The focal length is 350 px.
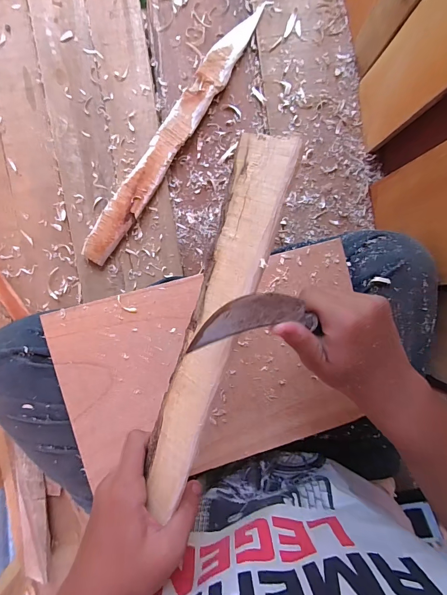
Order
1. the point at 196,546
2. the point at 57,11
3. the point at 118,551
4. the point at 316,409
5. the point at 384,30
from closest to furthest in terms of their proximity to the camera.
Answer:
the point at 118,551 → the point at 196,546 → the point at 316,409 → the point at 384,30 → the point at 57,11

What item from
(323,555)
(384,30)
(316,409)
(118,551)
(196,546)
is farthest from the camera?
(384,30)

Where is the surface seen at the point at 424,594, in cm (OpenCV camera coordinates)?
(14.0, 20.7, 24.0)

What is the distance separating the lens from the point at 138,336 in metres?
0.363

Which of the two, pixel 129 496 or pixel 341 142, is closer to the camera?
pixel 129 496

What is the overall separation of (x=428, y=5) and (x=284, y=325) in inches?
16.68

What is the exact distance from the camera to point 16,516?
1.963 ft

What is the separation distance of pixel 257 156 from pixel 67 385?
287mm

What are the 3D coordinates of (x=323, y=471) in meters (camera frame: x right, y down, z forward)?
(0.119, 0.208, 0.412)

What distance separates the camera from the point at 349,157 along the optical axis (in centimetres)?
58.3

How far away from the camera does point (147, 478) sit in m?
0.279

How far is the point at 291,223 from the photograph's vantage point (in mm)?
588

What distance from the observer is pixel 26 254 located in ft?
1.926

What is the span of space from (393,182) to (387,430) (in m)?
0.375

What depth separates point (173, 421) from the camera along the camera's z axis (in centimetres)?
26.8

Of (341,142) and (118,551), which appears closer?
(118,551)

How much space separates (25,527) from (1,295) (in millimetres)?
399

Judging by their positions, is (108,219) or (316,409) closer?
(316,409)

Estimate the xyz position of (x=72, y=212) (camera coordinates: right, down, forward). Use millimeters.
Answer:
(-256, -144, 586)

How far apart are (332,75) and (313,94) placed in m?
0.047

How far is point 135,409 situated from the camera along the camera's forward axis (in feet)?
1.194

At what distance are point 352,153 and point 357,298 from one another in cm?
41.1

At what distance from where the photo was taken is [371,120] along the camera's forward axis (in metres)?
0.547
